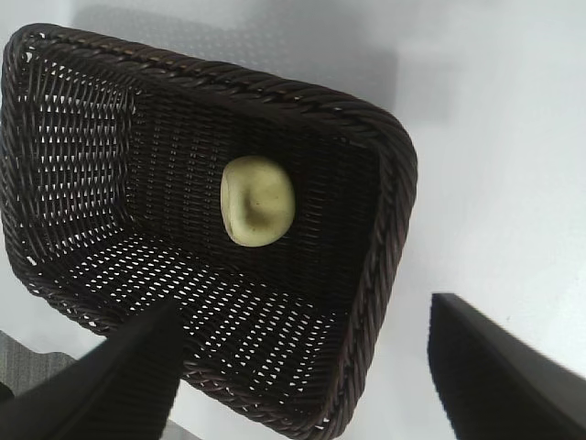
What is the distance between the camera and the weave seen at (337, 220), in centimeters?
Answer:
Looks like 32.4 centimeters.
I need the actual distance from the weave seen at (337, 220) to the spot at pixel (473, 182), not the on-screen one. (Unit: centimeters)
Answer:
It's about 9.1 centimeters.
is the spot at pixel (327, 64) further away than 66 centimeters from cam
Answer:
No.
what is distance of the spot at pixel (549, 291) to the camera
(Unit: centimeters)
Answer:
It's roughly 28.2 centimeters from the lens.
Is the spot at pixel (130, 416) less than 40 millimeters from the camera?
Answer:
No.
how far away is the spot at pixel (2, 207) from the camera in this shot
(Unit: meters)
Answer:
The depth is 0.335 meters.
